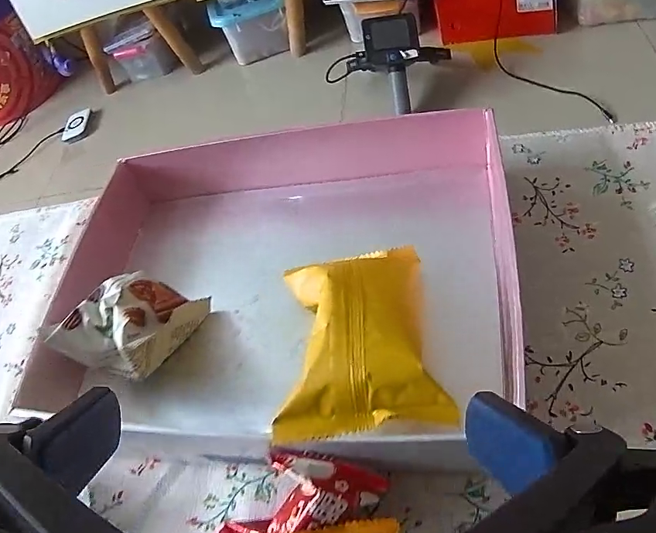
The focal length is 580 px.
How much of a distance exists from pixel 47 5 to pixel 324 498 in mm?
1130

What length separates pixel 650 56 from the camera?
2.900ft

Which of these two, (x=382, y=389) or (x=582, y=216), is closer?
(x=382, y=389)

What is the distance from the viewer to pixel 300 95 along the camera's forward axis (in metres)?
1.024

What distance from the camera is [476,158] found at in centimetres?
34.3

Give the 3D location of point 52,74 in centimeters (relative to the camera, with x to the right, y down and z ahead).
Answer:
(-68.5, -48.1, 126.4)

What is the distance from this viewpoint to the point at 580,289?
0.288m

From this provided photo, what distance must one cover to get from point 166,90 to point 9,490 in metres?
1.197

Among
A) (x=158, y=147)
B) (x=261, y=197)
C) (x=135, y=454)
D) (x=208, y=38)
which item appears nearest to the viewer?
(x=135, y=454)

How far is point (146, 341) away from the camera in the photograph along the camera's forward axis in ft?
0.924

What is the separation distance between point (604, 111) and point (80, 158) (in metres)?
0.982

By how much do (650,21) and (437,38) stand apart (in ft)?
1.474

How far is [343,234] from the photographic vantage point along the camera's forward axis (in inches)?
13.62

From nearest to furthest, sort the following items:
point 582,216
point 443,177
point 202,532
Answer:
point 202,532 < point 582,216 < point 443,177

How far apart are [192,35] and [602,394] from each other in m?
1.132

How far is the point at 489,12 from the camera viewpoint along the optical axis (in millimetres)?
953

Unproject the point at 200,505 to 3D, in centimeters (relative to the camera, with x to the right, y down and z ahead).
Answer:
(-6.2, 11.9, 26.3)

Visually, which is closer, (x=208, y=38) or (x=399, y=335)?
(x=399, y=335)

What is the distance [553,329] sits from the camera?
0.278 metres

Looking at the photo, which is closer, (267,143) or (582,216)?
(582,216)

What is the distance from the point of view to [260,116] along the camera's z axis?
3.327ft

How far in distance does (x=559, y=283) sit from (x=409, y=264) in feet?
0.277

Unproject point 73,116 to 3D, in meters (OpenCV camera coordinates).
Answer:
(-0.565, -0.335, 1.162)
